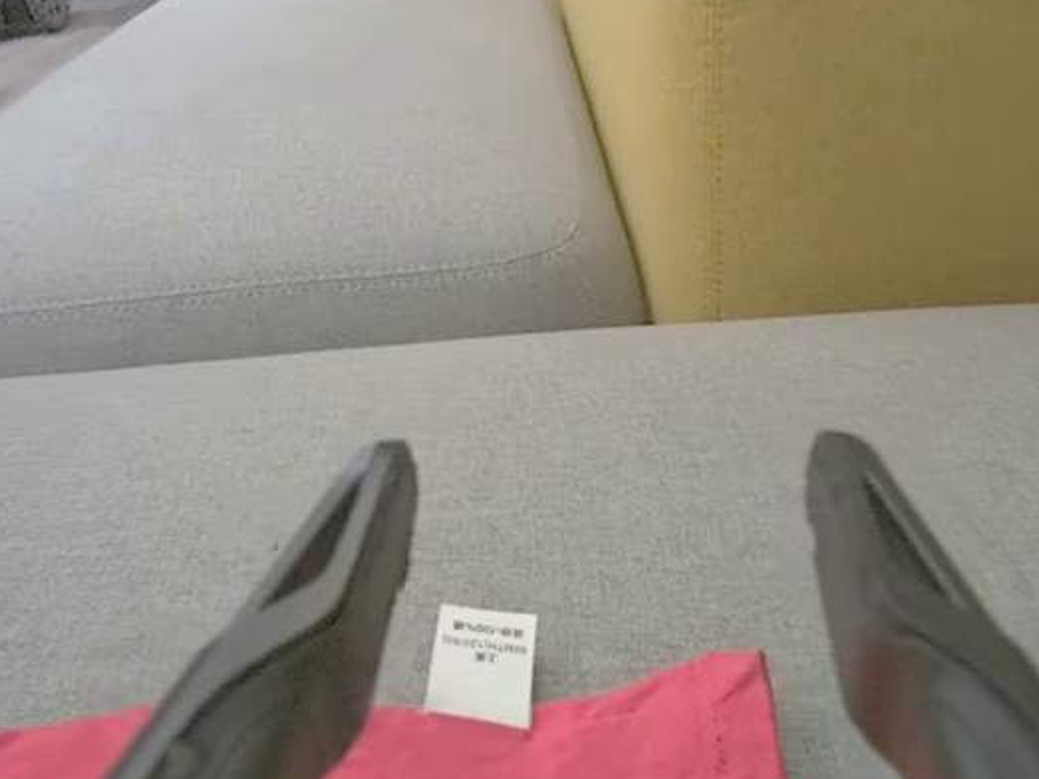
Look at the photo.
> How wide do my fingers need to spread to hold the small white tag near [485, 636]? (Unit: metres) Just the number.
0.026
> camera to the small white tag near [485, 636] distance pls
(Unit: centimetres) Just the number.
26.0
